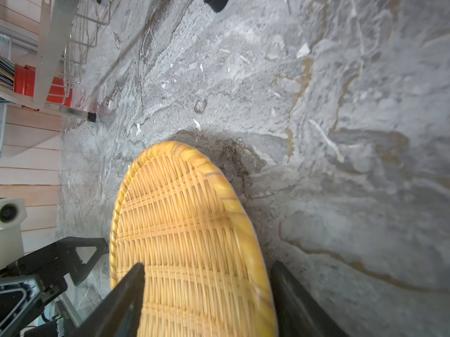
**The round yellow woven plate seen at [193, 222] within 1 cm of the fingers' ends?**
nope

